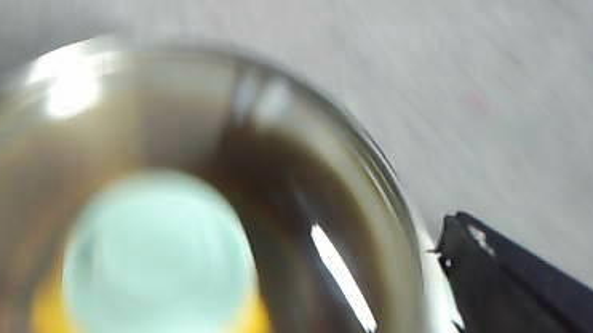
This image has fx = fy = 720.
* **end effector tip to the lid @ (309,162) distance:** 10.5 centimetres
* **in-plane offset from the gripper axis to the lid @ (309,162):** 2.8 centimetres to the right, 3.6 centimetres down
